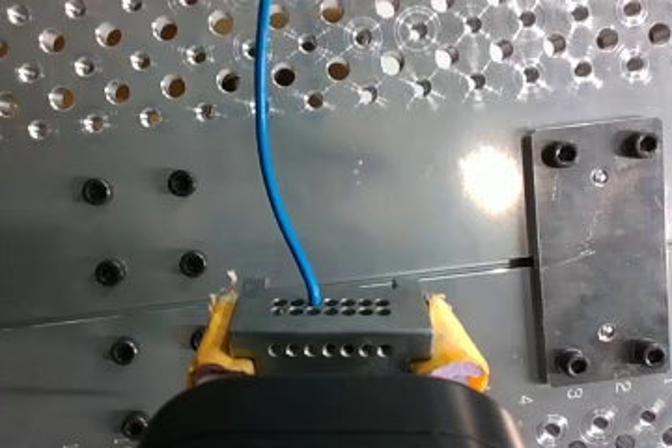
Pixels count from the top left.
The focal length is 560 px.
Prompt: Length of the black plate? Use a full sentence.
Response: The span of the black plate along its longest direction is 9.8 cm.

Prompt: What would you say the width of the black plate is? Tell me briefly.
Response: The black plate measures 5.1 cm across.

Prompt: Camera-to-connector range? Use a full sentence.
Response: From the viewpoint of this photo, the connector is 11.9 cm away.

Prompt: please estimate depth for the black plate
Tell me briefly.
Response: The camera depth at the black plate is 21.4 cm.

Prompt: Measure the straight-line distance from the connector located at (331, 312) to the black plate located at (598, 252). Use a full sentence.
Response: The distance of the connector from the black plate is about 14.1 cm.

